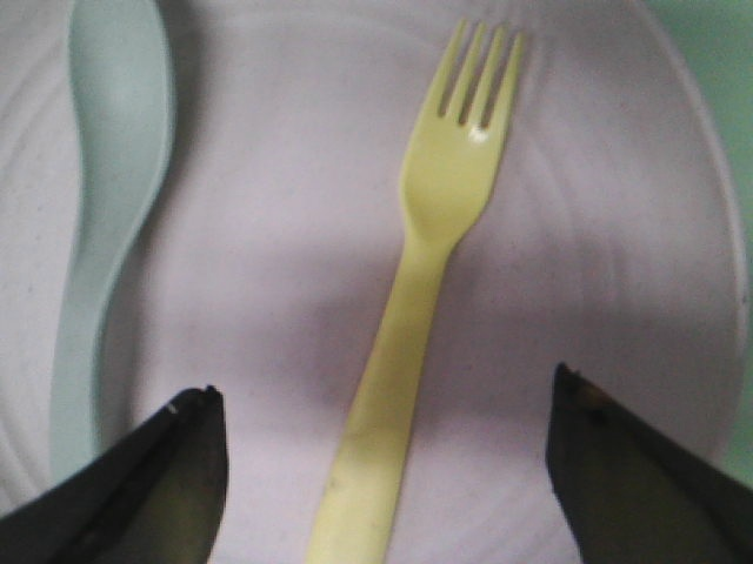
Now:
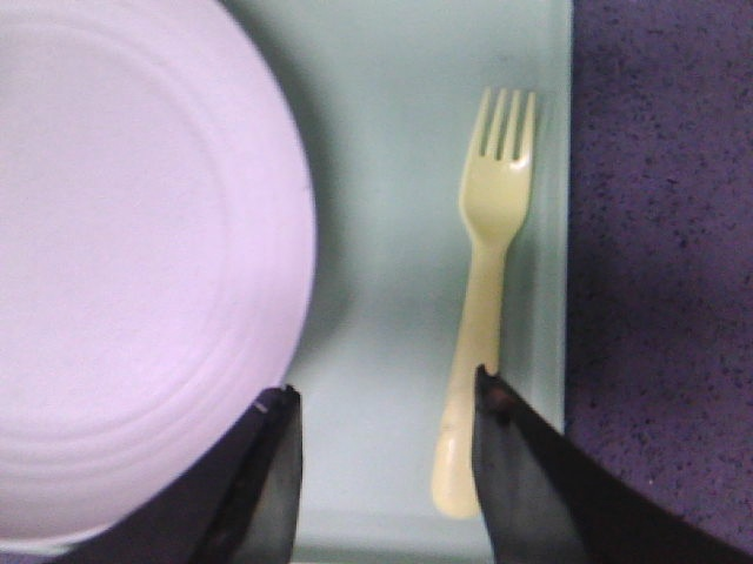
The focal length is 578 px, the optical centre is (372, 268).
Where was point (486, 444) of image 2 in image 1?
on the gripper
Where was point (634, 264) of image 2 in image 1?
out of view
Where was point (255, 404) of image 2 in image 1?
on the gripper
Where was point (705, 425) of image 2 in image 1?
out of view
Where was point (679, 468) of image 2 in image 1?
out of view
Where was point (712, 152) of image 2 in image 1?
out of view
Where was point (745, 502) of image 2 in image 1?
out of view
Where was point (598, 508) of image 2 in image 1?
on the gripper
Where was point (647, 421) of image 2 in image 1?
out of view
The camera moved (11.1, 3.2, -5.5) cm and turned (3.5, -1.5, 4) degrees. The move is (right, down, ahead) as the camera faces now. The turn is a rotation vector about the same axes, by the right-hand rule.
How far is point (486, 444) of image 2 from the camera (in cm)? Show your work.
In image 1: it moves with the camera, so can't triangulate
Depth ~ 10.3 cm
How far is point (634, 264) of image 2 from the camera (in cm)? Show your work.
In image 1: out of view, so can't triangulate
Depth ~ 21.6 cm
